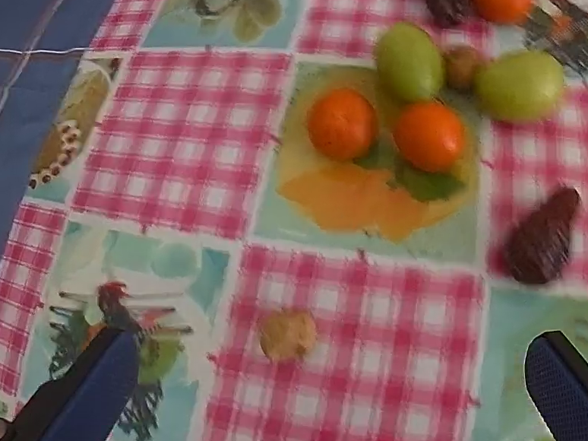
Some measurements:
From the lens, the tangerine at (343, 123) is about 9 inches away.
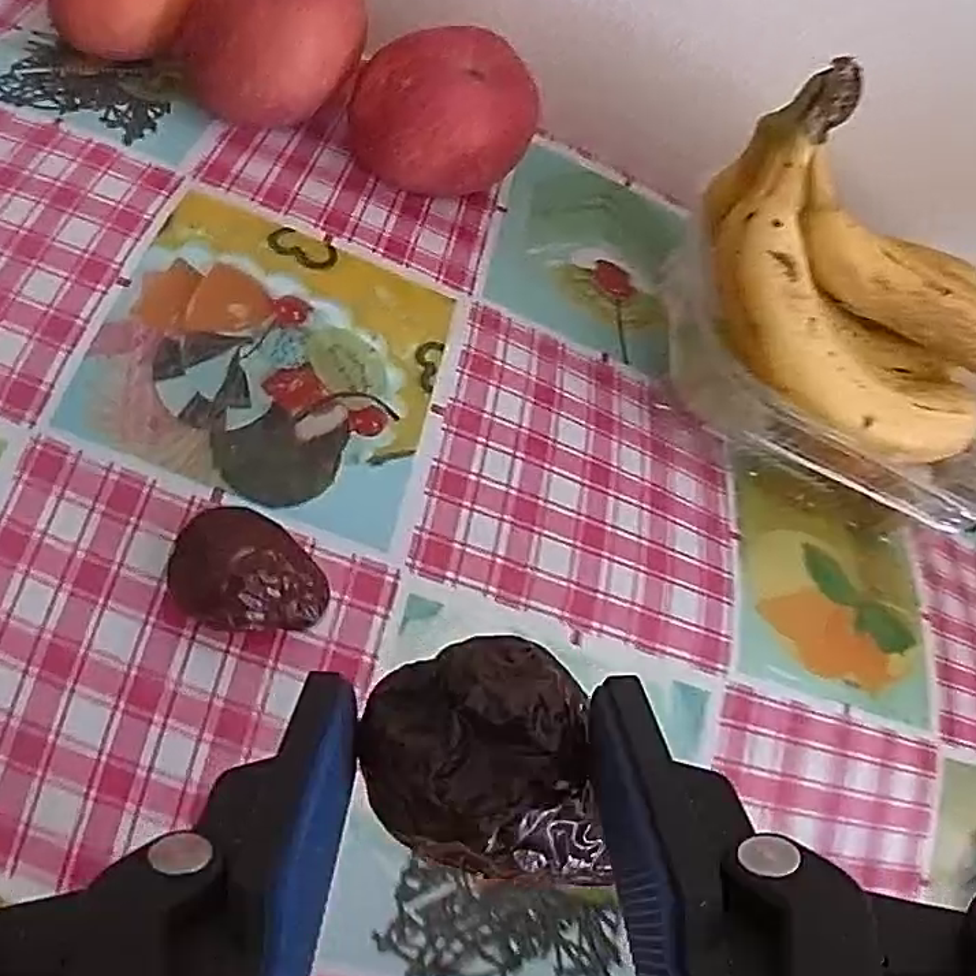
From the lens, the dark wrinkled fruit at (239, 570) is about 8 inches away.
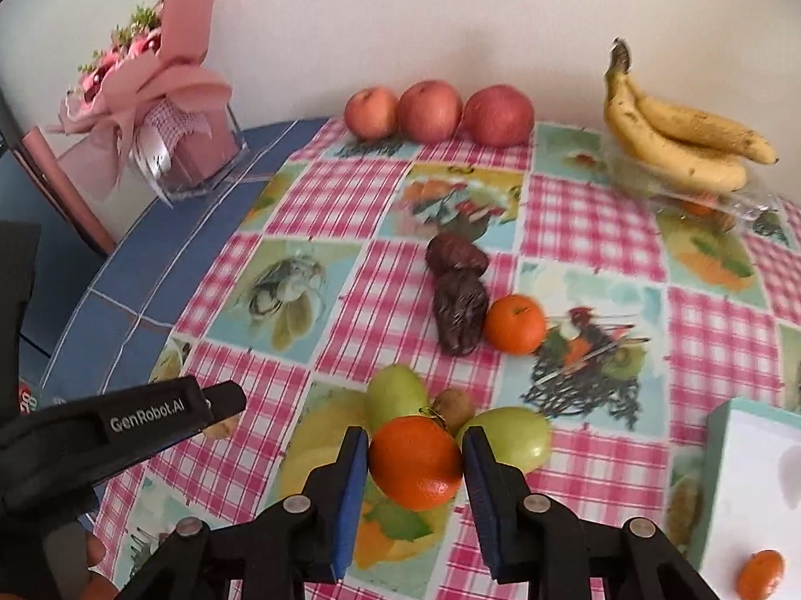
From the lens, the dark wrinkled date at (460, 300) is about 9 inches away.
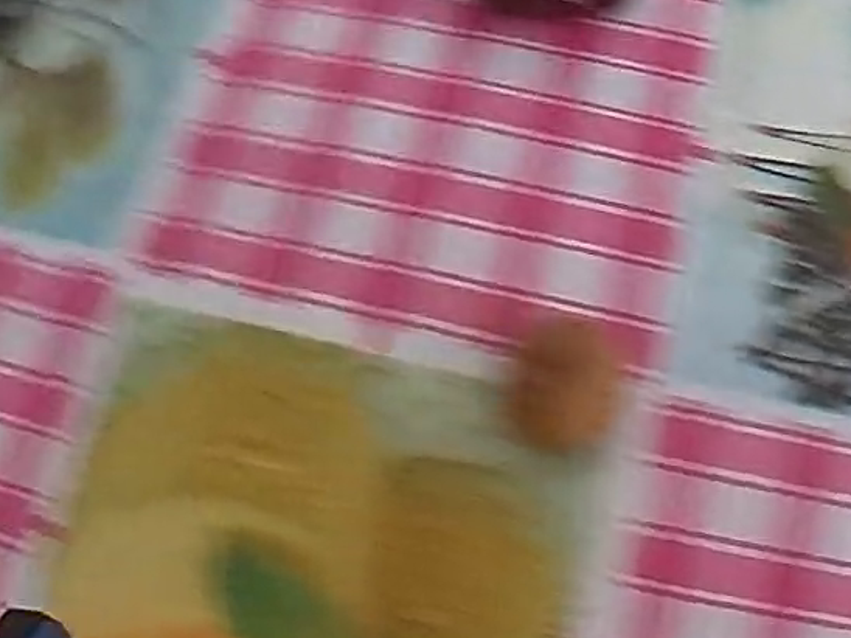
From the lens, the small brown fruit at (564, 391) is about 7 inches away.
